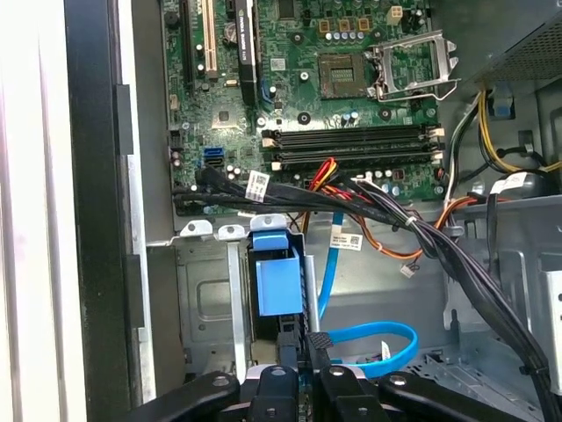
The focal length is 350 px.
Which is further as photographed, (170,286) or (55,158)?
(55,158)

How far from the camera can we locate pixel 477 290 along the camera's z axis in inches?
8.24

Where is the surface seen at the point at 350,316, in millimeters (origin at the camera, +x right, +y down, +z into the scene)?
(67, 95, 324)

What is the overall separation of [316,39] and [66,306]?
0.33m

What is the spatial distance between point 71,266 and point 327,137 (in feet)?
0.85

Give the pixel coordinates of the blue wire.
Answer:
(372,329)

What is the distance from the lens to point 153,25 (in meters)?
0.26

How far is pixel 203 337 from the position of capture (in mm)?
312

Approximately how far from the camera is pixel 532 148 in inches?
12.95

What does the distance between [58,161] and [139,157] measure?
0.702ft

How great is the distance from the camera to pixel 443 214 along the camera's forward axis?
0.30 meters

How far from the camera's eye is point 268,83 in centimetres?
31.3

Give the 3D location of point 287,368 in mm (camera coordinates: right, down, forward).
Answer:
(3, 52, 118)

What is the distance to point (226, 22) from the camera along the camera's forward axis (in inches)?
12.21

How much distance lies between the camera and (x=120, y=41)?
15.6 cm

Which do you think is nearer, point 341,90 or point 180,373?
point 180,373

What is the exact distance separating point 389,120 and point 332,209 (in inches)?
4.91
